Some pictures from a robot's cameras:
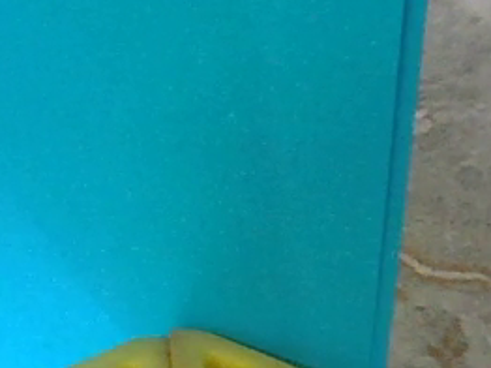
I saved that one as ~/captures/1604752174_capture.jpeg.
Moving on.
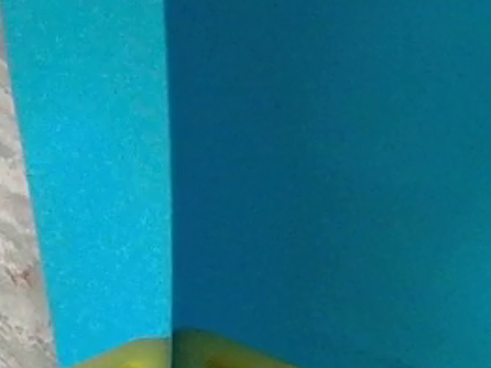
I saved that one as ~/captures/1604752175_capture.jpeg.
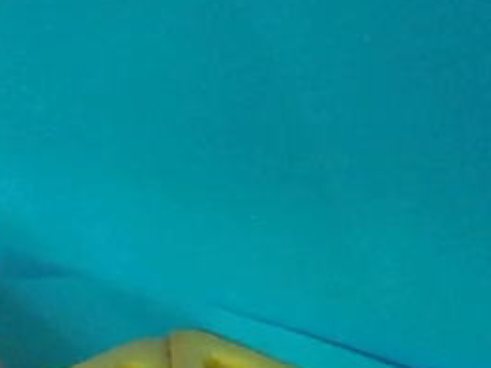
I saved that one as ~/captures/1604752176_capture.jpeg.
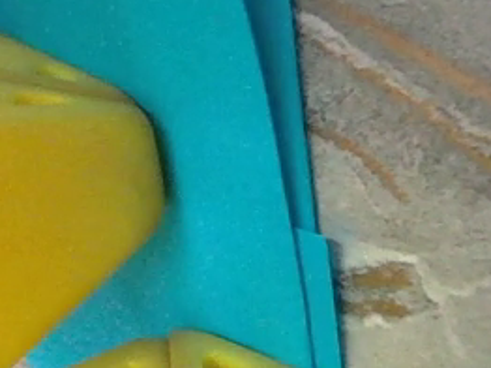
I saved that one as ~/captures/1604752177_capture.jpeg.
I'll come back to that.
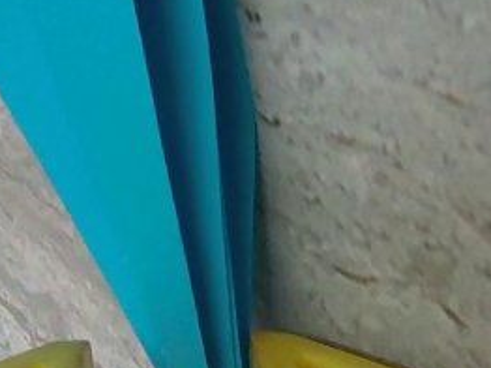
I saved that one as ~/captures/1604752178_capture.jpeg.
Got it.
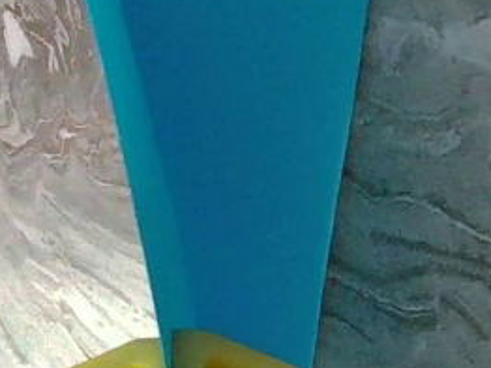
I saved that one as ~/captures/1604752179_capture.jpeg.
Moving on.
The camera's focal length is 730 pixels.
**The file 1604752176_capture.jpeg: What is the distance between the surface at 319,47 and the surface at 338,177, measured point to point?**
0.5 inches

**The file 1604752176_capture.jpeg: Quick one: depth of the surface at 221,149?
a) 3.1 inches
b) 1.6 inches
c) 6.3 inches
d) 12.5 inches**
a

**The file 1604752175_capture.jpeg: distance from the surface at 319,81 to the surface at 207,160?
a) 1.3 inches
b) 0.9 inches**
b

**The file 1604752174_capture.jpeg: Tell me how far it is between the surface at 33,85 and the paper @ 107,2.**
0.7 inches

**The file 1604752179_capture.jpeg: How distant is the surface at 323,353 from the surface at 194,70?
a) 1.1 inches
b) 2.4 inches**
b

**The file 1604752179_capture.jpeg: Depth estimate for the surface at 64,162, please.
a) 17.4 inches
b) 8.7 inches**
b

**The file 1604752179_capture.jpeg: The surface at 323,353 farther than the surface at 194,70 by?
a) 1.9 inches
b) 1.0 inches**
b

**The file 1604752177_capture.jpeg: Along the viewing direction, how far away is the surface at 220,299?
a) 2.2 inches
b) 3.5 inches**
b

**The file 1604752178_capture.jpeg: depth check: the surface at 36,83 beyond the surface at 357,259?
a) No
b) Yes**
b

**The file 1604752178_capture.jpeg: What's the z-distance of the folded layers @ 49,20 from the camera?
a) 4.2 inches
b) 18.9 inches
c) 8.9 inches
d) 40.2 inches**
a

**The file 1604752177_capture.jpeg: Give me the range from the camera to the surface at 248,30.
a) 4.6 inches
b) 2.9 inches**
b

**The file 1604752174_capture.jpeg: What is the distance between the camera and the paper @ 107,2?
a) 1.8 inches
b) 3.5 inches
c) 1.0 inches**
b

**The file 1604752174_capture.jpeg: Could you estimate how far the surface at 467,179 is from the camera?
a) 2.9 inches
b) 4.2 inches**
a

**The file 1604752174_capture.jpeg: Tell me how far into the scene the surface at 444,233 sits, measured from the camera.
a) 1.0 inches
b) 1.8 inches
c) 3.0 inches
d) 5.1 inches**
c

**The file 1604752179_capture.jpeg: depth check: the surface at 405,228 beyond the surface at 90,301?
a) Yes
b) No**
b

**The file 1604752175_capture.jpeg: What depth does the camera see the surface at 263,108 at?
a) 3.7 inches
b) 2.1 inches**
a

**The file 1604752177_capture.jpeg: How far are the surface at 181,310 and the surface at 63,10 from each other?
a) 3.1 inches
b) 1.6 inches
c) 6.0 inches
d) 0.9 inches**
b

